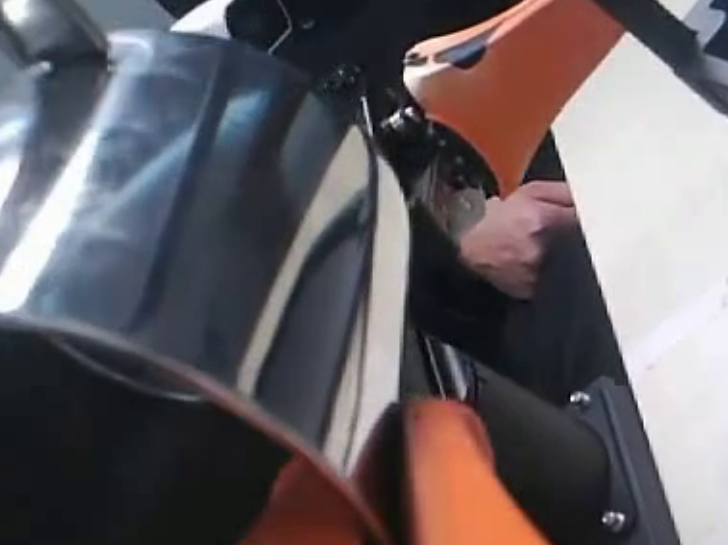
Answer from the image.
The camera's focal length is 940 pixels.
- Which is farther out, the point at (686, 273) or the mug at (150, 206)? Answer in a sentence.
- Between the mug at (150, 206) and the point at (686, 273), the one that lies farther from the camera is the point at (686, 273).
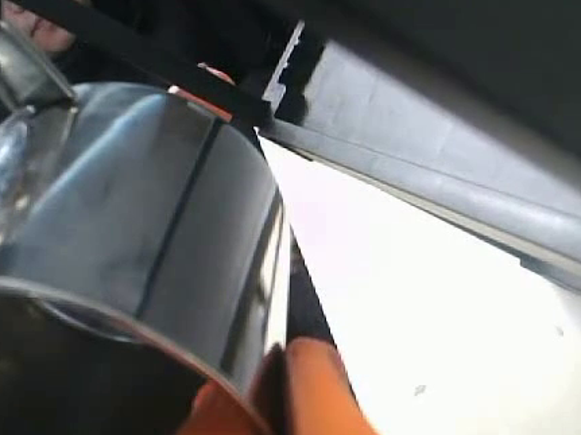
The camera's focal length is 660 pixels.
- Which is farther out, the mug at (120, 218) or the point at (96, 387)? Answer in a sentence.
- Between the point at (96, 387) and the mug at (120, 218), the one that lies farther from the camera is the point at (96, 387).
